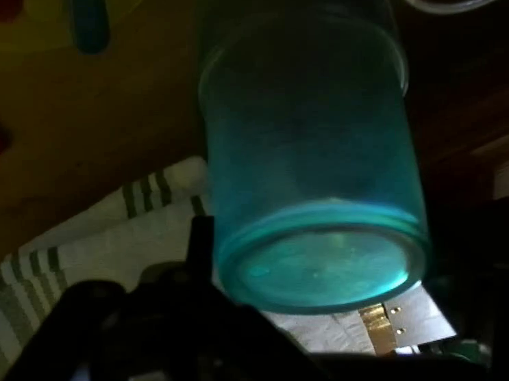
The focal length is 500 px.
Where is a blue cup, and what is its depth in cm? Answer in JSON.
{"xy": [315, 154], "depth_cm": 14.1}
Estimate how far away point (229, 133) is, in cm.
16.0
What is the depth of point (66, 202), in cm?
44.1
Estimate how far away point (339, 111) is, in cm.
14.7
